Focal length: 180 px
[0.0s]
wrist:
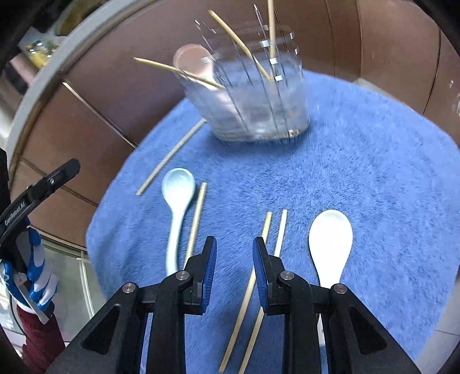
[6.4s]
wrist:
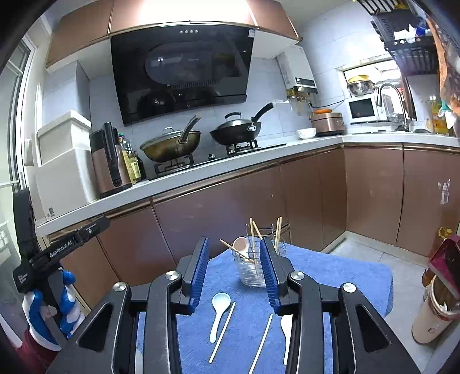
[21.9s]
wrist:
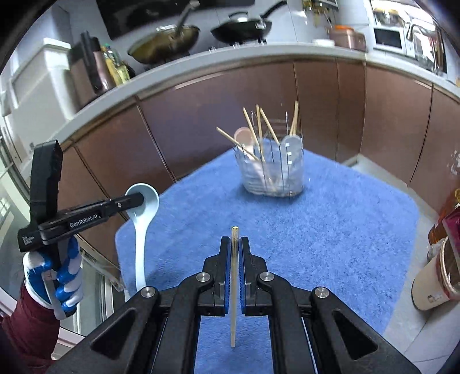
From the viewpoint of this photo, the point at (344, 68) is 0.585 metres away.
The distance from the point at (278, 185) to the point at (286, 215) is 0.067 metres.
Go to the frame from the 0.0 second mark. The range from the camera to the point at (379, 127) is 0.183 metres.
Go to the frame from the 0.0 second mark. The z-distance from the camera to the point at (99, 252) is 0.281 metres.
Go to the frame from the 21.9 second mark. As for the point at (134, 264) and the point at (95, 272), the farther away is the point at (95, 272).
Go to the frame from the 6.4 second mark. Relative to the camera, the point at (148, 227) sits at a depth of 0.591 metres.
